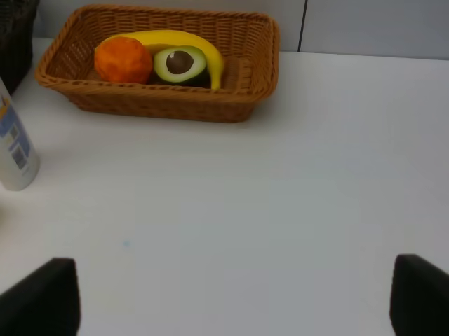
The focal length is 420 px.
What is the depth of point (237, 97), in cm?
49.8
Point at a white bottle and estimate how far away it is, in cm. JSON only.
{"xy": [14, 150], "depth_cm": 45.2}
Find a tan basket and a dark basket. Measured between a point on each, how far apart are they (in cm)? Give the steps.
Tan basket: at (162, 105), depth ≈ 53.1 cm
Dark basket: at (14, 42), depth ≈ 56.1 cm
Difference in the image plane ≈ 21.6 cm
Depth difference = 56.1 - 53.1 = 3.0 cm
Distance = sqrt(difference in the image plane^2 + depth difference^2) = sqrt(21.6^2 + 3.0^2) = 21.8 cm
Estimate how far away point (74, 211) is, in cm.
46.4
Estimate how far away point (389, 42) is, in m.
0.66
